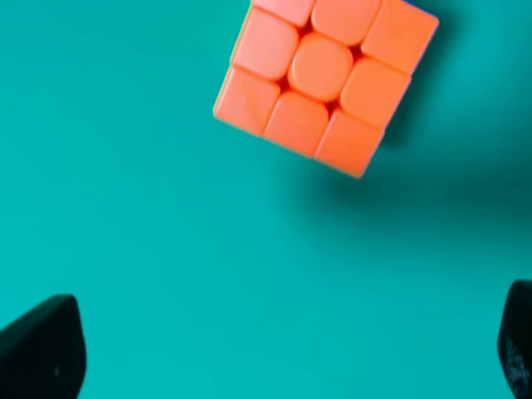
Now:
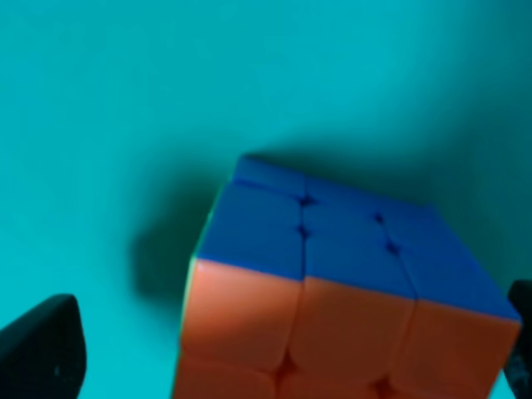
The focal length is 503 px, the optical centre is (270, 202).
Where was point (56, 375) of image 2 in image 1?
on the gripper
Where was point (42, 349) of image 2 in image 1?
on the gripper
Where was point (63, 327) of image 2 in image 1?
on the gripper
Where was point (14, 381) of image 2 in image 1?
on the gripper
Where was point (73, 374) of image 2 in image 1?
on the gripper
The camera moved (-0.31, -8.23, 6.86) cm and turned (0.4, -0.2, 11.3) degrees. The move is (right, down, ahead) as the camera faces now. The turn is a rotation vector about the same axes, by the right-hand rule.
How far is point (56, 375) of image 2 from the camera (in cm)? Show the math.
In image 1: it moves with the camera, so can't triangulate
Estimated depth ≈ 9.0 cm
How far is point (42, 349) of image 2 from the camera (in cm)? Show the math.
In image 1: it moves with the camera, so can't triangulate
Estimated depth ≈ 9.3 cm
